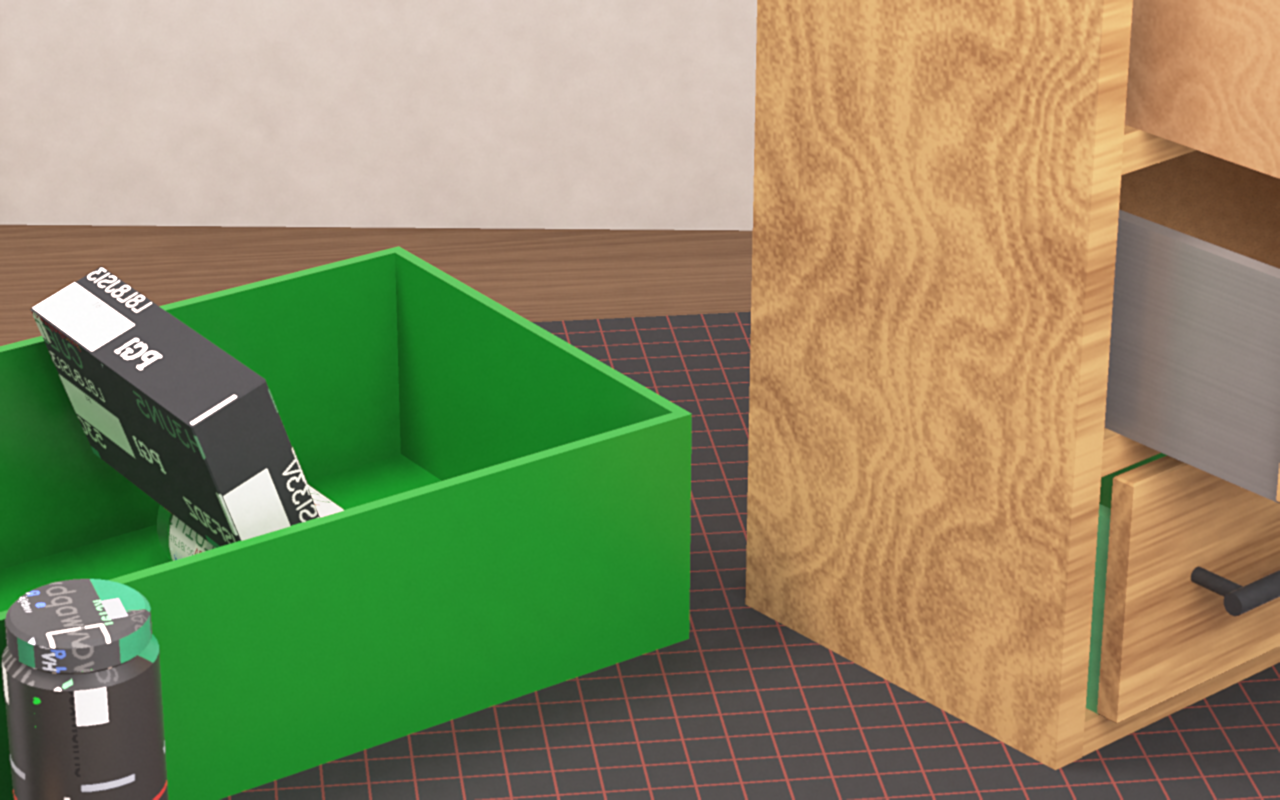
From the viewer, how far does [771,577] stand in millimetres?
1647

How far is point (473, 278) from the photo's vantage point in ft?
12.320

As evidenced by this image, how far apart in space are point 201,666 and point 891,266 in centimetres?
35.5

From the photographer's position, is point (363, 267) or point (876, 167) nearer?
point (876, 167)

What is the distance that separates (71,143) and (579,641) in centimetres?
238.2

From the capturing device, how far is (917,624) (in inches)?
61.88

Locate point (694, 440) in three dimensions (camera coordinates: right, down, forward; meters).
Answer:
(0.030, 0.022, 1.844)

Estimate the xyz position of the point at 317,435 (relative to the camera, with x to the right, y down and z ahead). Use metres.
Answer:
(-0.171, 0.019, 1.782)

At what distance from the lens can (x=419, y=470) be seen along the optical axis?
70.90 inches

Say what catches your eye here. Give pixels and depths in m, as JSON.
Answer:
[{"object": "jar", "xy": [84, 694], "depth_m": 1.352}]

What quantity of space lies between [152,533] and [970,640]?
0.445 metres

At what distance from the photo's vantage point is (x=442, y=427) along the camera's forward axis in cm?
177.5

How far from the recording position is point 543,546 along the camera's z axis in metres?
1.561

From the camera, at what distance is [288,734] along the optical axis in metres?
1.509

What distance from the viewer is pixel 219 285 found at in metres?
3.734

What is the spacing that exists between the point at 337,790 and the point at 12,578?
267 millimetres

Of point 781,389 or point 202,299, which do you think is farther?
point 202,299

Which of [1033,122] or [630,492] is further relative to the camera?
[630,492]
